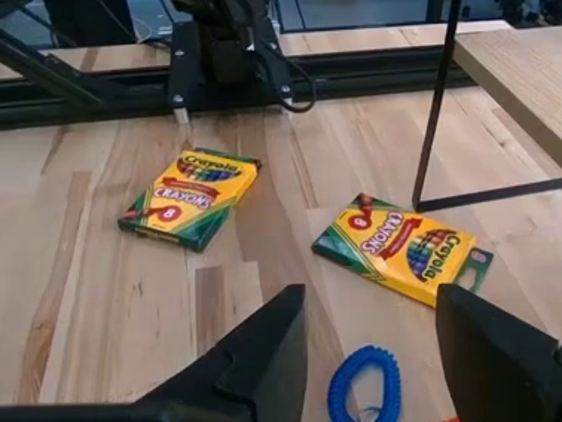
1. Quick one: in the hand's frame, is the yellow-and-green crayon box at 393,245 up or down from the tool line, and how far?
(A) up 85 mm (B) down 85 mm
(B) down 85 mm
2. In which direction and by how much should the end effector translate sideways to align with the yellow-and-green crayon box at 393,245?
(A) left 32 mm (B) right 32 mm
(B) right 32 mm
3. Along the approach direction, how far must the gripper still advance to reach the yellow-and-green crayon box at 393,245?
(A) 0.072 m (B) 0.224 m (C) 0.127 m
(B) 0.224 m
